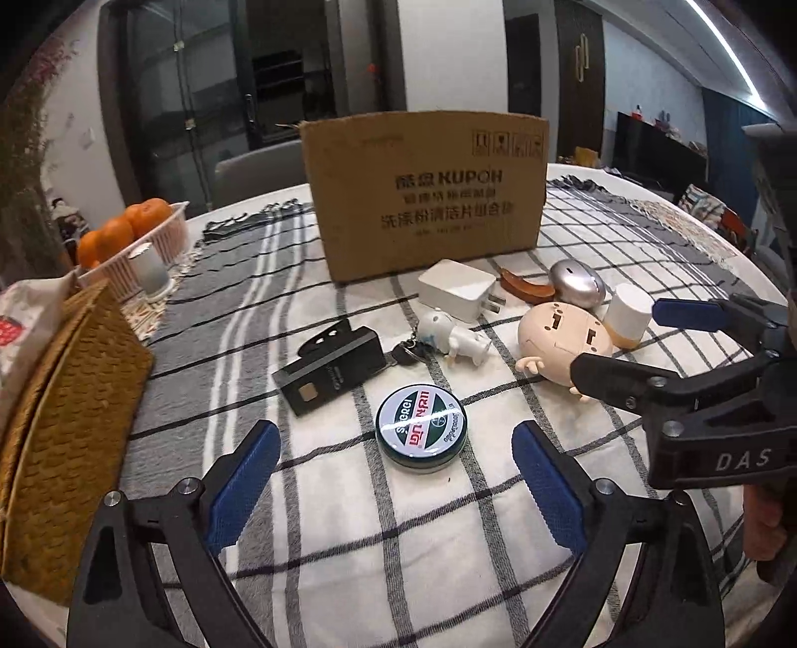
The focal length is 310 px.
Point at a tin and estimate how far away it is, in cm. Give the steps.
Location: (422, 429)
Opposite edges: (374, 427), (467, 427)
Apparent span = 467 − 374 = 93 px
True span ≈ 4.8 cm
Depth = focal length × true span ÷ apparent span = 310 × 4.8 ÷ 93 = 16.0 cm
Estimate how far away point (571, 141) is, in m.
2.13
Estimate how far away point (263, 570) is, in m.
0.11
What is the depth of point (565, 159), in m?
2.19
